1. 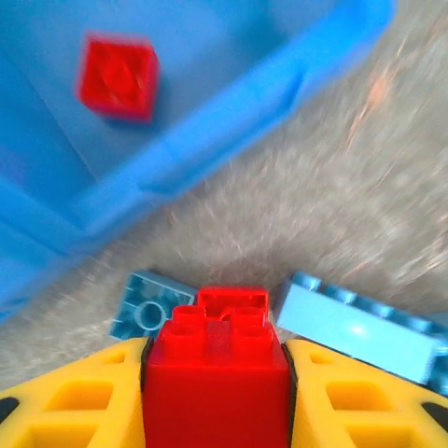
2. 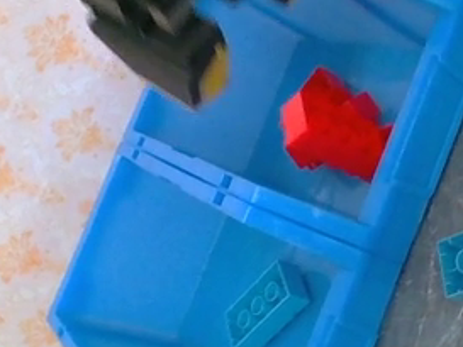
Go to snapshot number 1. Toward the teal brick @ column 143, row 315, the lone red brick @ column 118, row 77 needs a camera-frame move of 12 millimeters to the right, 112 millimeters down and 2 millimeters back.
